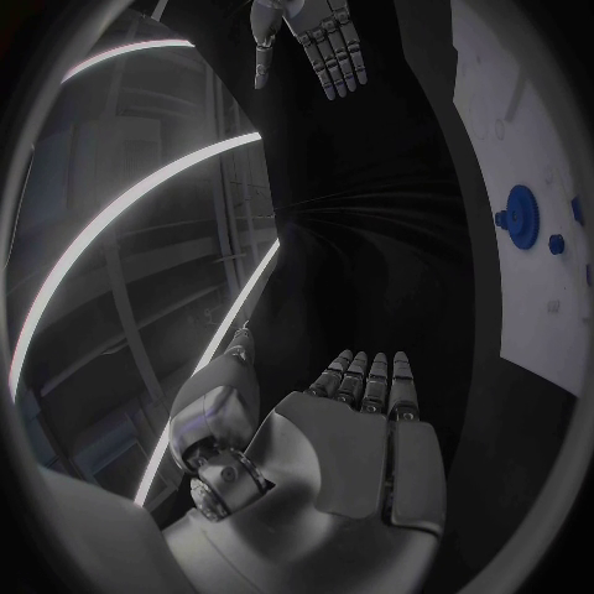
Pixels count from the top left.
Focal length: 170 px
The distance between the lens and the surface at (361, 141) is 27 in.
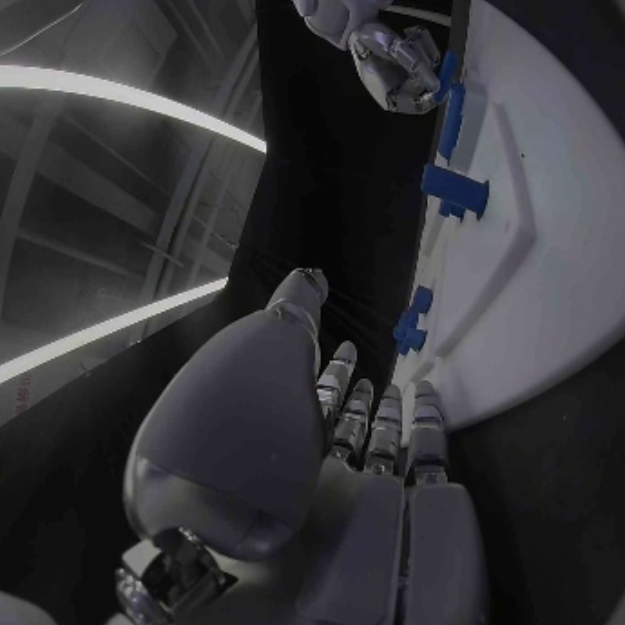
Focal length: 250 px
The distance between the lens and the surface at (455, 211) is 6 in.
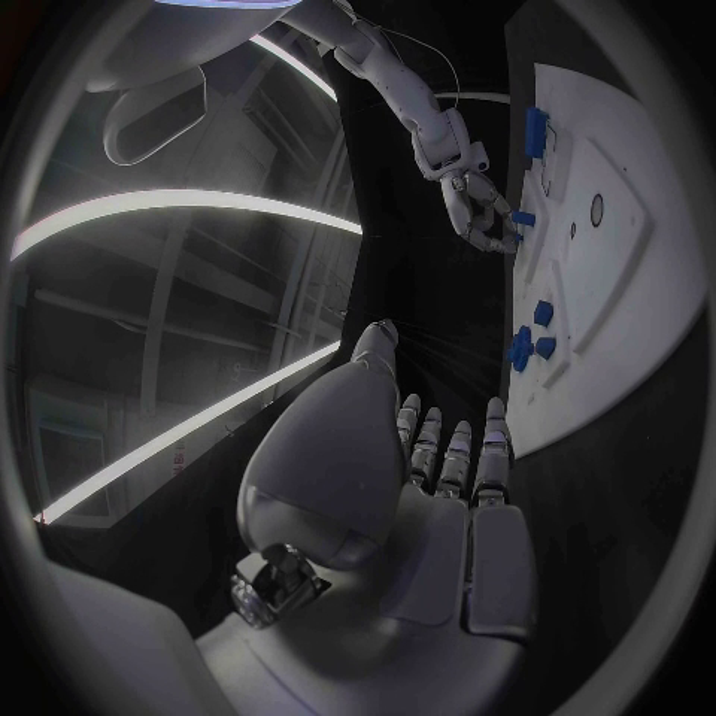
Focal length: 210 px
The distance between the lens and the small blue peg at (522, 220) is 8 in.
